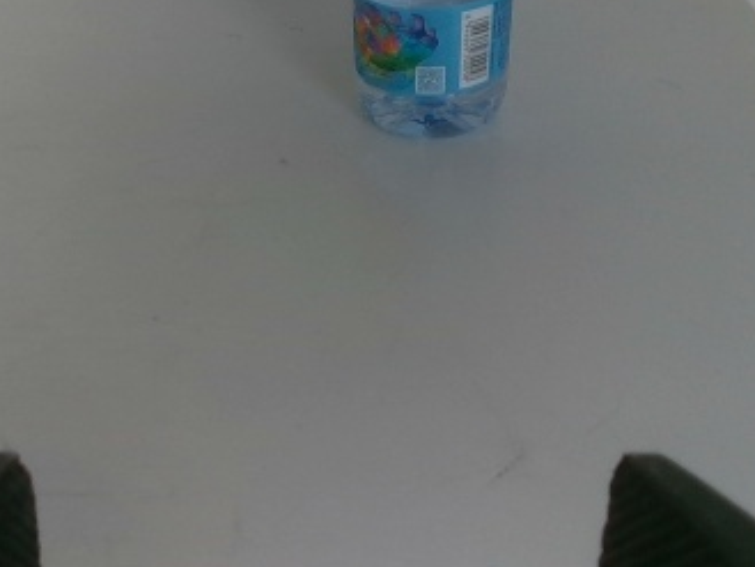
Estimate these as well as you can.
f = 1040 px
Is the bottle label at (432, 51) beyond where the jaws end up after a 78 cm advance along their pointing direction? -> no
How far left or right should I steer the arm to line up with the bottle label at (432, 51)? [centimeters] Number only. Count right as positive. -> 6.1
